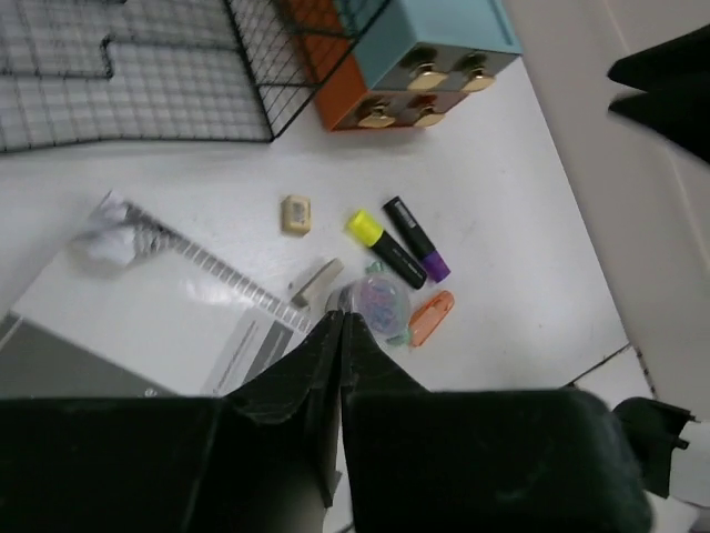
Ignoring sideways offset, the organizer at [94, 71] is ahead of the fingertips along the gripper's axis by 259 mm.
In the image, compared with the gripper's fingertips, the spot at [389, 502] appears lower.
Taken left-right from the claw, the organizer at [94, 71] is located 203 mm left.
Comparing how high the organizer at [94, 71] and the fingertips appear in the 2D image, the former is higher.
